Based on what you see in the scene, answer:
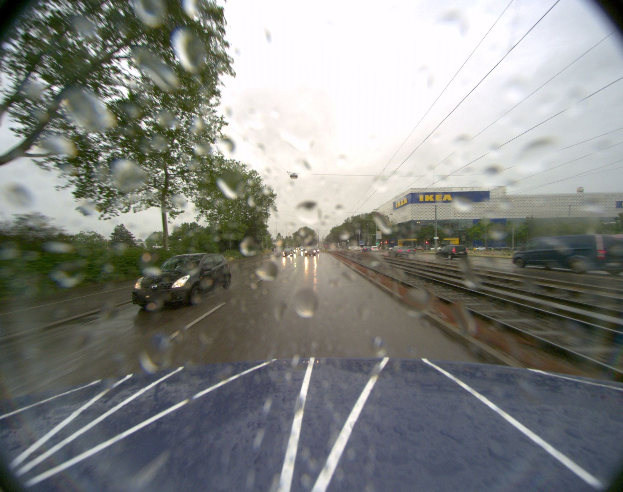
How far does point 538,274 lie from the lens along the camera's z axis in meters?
13.7

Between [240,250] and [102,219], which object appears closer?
[102,219]

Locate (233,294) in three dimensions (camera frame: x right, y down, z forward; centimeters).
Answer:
(-291, 169, 802)

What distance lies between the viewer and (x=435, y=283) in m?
9.60

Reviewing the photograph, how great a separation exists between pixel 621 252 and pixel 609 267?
799 millimetres

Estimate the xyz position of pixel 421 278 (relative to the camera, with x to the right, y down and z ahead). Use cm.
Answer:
(535, 147, 1078)

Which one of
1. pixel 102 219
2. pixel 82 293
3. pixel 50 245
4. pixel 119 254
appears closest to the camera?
pixel 82 293

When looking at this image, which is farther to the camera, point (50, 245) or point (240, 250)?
point (240, 250)

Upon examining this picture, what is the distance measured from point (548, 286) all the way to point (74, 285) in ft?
62.3

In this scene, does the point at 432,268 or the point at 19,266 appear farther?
the point at 432,268

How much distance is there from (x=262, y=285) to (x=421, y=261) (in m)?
16.0

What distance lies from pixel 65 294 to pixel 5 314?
2544 millimetres

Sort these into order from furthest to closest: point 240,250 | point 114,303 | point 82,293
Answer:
1. point 240,250
2. point 82,293
3. point 114,303

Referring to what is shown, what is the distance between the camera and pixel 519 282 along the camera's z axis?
31.4ft

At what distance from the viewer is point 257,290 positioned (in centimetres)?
857

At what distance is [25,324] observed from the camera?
17.2 feet

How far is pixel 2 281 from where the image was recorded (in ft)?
23.1

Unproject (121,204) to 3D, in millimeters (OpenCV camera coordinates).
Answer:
(-15760, -3628, 17973)

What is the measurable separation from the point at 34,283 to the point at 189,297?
6.71 metres

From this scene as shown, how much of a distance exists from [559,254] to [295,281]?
1511 centimetres

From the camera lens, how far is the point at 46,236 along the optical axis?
890 cm

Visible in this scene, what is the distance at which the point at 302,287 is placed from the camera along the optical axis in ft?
29.0

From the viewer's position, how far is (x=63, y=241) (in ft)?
30.7
